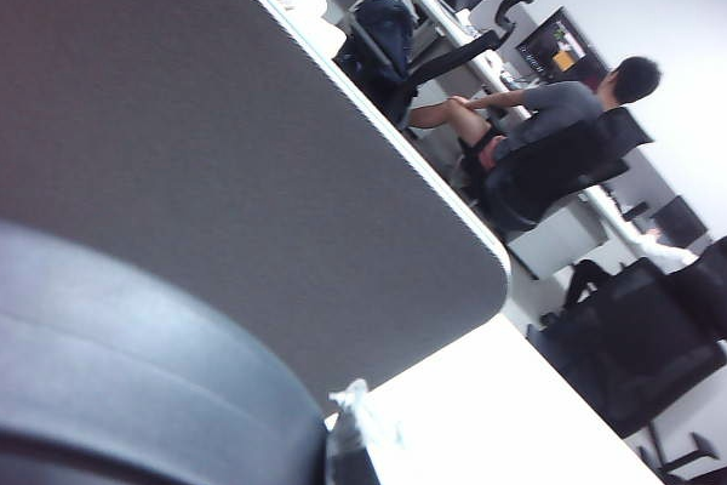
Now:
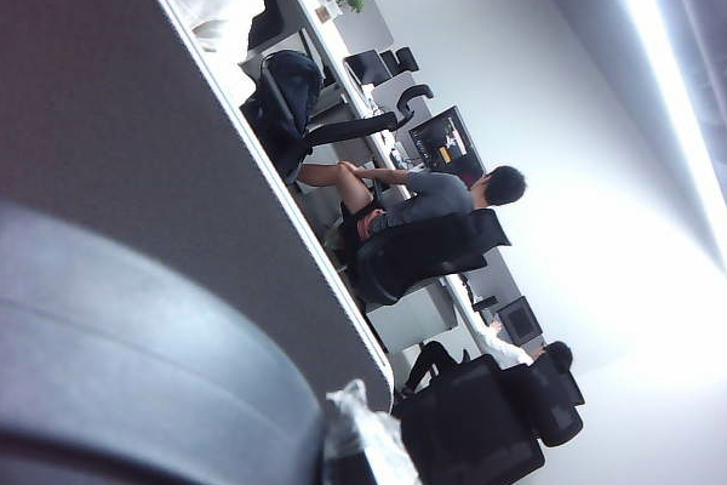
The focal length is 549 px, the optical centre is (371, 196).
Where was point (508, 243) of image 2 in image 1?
[649, 140]
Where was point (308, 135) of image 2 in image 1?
[410, 77]
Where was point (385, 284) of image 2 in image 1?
[520, 209]
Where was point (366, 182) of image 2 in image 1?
[481, 113]
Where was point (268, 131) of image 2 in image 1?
[370, 83]
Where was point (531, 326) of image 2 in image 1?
[694, 226]
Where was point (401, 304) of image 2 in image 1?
[543, 229]
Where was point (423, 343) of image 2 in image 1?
[574, 264]
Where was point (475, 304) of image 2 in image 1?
[625, 214]
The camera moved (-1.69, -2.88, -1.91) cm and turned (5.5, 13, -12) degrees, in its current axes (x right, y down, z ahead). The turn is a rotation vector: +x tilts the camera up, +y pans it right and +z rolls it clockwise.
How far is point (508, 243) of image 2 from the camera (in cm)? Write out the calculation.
Same point in image 1: (649, 140)
Lens distortion: small
Without the rotation = (649, 140) rotated by (-5.5, -13, 12) degrees = (507, 237)
Shift in y = 237 − 243 = -6 px, too small to triangulate
Depth by eye ≈ 280.9 cm
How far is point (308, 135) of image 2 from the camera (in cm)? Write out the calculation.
Same point in image 1: (410, 77)
Lens distortion: small
Without the rotation = (410, 77) rotated by (-5.5, -13, 12) degrees = (304, 128)
Shift in y = 128 − 135 = -7 px, too small to triangulate
Depth by eye ≈ 244.7 cm
